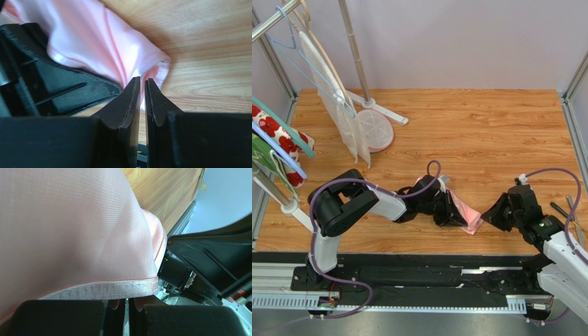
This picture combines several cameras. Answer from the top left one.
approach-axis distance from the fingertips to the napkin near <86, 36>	5.6 cm
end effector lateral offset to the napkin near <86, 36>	5.3 cm to the left
